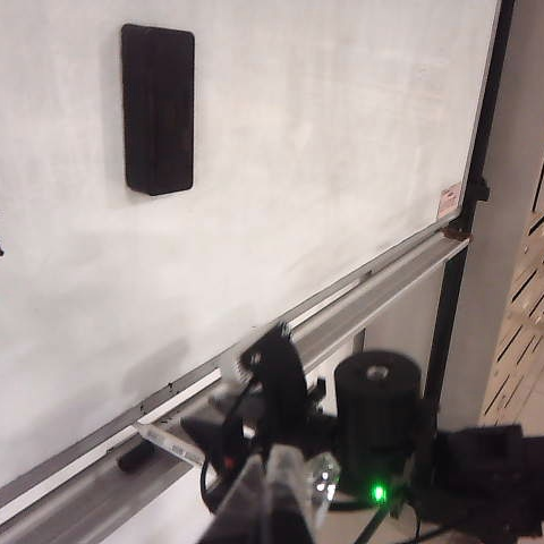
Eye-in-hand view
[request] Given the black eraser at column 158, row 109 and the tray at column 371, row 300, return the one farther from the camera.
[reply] tray
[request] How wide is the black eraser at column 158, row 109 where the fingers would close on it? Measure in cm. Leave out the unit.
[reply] 5.3
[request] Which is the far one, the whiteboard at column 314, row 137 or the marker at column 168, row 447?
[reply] whiteboard
